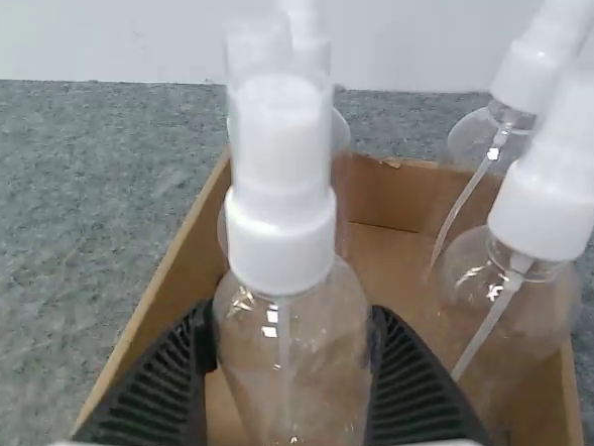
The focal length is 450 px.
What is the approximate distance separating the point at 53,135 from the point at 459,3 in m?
0.374

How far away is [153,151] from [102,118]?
7.4cm

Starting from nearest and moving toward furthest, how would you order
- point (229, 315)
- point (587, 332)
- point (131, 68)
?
point (229, 315)
point (587, 332)
point (131, 68)

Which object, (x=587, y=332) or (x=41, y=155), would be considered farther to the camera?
(x=41, y=155)

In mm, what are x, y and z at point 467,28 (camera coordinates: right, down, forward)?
(154, -176, 410)

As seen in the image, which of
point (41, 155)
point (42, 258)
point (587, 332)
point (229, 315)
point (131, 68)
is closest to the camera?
point (229, 315)

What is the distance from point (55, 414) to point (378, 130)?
1.098 ft

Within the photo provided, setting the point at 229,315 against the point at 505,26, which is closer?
the point at 229,315

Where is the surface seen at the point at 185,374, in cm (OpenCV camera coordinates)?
(-2.4, 3.3, 10.0)

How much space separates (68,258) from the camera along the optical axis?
32.0cm

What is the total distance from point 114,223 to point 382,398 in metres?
0.291

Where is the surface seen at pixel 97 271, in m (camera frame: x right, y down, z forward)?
(-0.134, 0.033, 0.311)

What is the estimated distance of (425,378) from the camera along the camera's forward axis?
0.312 feet

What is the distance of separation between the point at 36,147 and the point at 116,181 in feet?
0.307

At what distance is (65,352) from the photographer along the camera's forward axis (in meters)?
0.273

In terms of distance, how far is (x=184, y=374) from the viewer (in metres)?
0.100

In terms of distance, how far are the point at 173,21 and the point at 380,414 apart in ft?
1.472

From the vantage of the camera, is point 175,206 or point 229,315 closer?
point 229,315

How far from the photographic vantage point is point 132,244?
12.77 inches

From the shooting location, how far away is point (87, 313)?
11.39 inches

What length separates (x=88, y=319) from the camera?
0.286 meters

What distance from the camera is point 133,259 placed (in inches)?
12.41

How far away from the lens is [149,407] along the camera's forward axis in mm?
91
